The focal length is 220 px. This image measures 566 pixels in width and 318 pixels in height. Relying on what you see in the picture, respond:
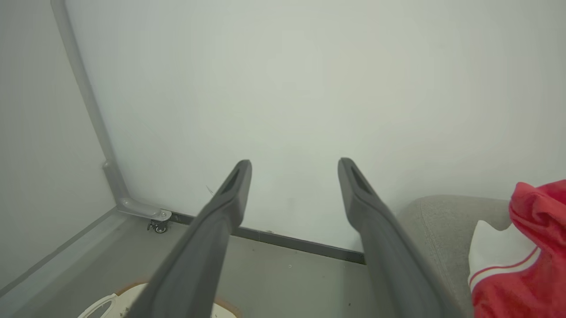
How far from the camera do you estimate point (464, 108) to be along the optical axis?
14.93 inches

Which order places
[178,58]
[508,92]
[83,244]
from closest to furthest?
[508,92], [178,58], [83,244]

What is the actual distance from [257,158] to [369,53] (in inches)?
13.20

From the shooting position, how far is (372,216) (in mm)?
77

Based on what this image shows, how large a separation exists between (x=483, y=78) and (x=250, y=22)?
42.0cm

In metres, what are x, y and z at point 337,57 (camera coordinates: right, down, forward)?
(0.101, -0.185, 0.401)

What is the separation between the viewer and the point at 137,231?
29.09 inches

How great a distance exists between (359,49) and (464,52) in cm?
16.5

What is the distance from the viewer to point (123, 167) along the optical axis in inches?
28.16

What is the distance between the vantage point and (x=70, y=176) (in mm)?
578

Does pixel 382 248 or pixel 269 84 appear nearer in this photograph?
pixel 382 248

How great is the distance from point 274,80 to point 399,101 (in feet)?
0.806

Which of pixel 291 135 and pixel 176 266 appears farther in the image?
pixel 291 135

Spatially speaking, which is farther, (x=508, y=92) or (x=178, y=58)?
(x=178, y=58)

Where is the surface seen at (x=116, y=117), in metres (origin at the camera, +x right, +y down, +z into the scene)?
(-0.478, -0.116, 0.623)

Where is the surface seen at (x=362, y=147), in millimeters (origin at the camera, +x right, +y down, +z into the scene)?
(172, -21, 467)

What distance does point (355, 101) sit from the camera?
16.86 inches

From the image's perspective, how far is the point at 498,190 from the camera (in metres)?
0.425

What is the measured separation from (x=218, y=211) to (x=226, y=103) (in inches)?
18.31

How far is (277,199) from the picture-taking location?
0.603 meters

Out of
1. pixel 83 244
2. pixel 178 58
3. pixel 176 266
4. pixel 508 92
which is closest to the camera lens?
pixel 176 266

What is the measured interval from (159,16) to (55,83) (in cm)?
32.9

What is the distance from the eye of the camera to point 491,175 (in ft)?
1.367
